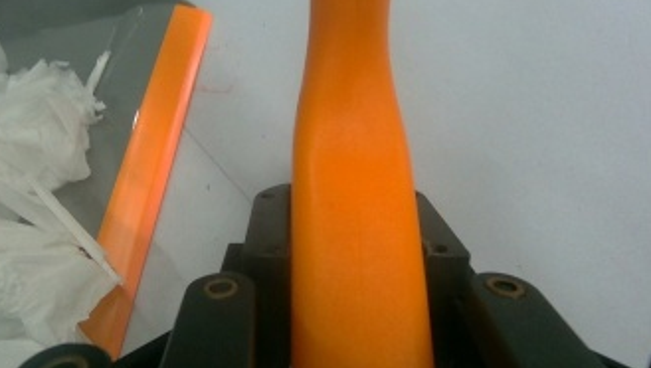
Let me know the depth of the point at 622,135.
=> 0.172 m
Let me know the depth of the point at 436,18.
=> 0.196 m
Let me know the depth of the point at 606,95.
=> 0.179 m
Let me know the depth of the point at 325,238.
=> 0.077 m
Let me know the depth of the point at 345,186.
=> 0.081 m
